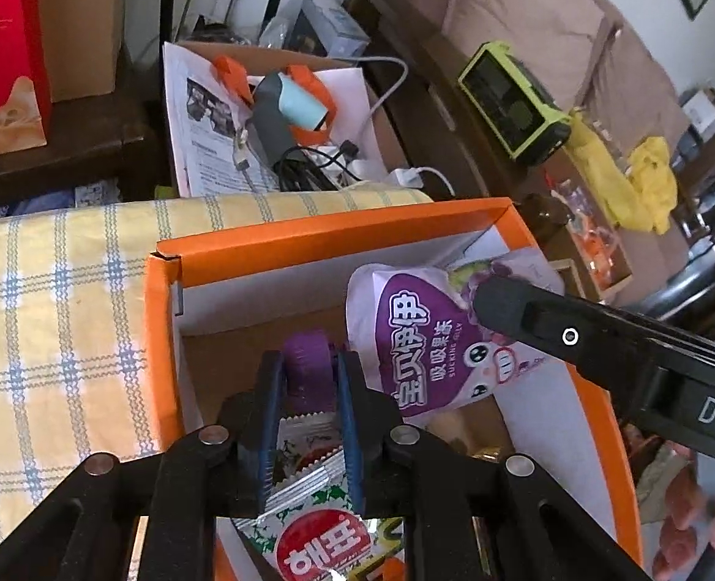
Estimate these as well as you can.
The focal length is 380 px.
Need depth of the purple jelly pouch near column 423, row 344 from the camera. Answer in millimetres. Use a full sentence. From the viewpoint of this photo, the purple jelly pouch near column 423, row 344 is 129 mm away.
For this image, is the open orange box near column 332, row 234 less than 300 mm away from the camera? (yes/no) Yes
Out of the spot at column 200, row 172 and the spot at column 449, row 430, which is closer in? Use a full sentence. Of the spot at column 200, row 172 and the spot at column 449, row 430, the lower depth value goes to the spot at column 449, row 430.
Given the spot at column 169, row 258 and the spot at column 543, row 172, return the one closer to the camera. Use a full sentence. The spot at column 169, row 258 and the spot at column 543, row 172 differ in depth, and the closer of them is the spot at column 169, row 258.
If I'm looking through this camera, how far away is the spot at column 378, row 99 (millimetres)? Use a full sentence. The spot at column 378, row 99 appears at a camera distance of 594 mm.
